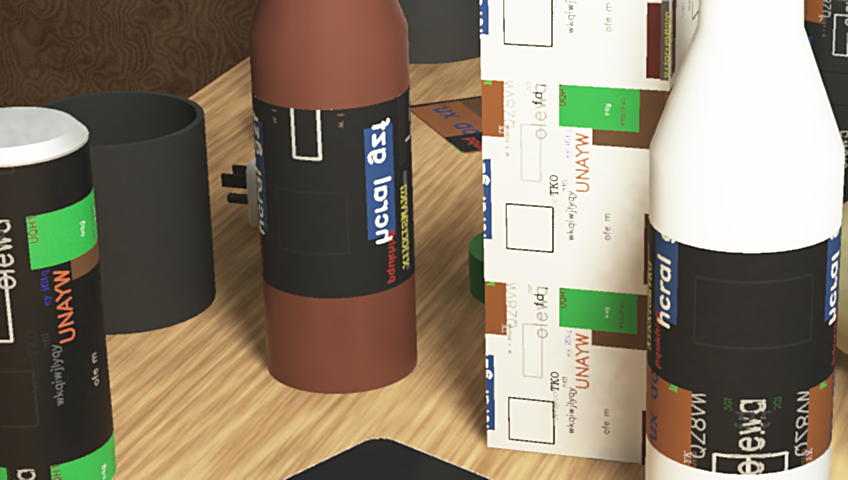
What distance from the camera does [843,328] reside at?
0.824 metres

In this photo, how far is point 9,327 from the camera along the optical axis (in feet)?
2.379

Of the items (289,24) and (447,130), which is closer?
(289,24)

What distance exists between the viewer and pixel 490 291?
0.771 metres

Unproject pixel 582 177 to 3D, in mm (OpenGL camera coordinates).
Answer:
(54, 21, -745)

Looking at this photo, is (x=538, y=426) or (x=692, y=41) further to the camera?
(x=538, y=426)

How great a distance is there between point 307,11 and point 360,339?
130mm

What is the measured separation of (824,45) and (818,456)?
23.9 cm

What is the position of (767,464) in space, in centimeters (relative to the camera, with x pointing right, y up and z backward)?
(10.8, -7.0, -68.2)

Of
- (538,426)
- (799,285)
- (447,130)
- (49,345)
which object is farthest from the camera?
(447,130)

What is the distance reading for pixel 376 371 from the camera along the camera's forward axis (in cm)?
84.1

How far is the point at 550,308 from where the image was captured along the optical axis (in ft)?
2.515

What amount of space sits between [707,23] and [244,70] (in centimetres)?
62.9

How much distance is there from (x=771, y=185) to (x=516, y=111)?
122 mm

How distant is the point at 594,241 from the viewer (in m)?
0.753

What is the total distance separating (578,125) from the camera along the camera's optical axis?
0.739 m

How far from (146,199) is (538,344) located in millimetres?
196

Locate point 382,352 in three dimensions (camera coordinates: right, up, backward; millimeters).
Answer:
(-16, -43, -840)

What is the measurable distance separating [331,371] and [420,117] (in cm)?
34.4

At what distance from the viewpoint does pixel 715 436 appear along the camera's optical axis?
681 mm

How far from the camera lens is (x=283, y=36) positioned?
31.31 inches

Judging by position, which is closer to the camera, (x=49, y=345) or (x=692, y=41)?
(x=692, y=41)

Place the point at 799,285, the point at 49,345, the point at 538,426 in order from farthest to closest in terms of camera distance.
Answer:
1. the point at 538,426
2. the point at 49,345
3. the point at 799,285
